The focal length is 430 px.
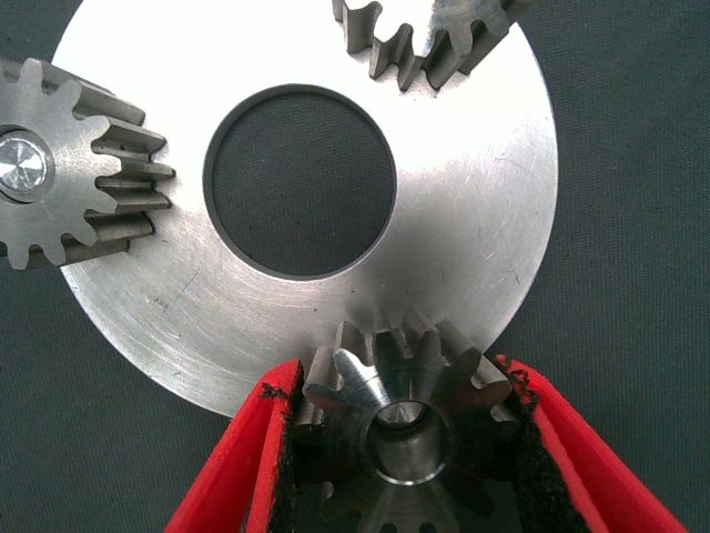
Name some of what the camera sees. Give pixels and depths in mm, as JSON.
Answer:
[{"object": "small gear", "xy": [402, 415], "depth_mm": 86}, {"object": "plate", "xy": [477, 234], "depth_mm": 115}]

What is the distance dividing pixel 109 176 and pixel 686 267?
6.03 inches

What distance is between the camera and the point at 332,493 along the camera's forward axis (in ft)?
0.255

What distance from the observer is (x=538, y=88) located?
0.109m

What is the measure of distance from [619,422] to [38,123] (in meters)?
0.172

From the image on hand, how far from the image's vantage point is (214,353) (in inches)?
4.64

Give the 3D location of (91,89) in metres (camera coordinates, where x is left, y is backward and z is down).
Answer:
(0.054, -0.085, -0.034)

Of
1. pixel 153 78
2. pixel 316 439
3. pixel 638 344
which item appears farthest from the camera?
pixel 638 344

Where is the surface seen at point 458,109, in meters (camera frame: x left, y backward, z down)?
(-0.025, -0.109, -0.039)

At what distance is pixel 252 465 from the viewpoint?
2.89 inches

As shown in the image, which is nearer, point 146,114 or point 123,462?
point 146,114

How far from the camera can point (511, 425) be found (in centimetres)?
7.6

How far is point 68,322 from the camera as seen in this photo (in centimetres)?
12.3

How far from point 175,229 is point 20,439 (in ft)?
0.280

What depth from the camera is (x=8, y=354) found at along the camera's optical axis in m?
0.125

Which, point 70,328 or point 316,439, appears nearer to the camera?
point 316,439

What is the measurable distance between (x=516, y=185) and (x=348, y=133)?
0.047 metres

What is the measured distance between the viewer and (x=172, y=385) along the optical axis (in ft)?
0.392
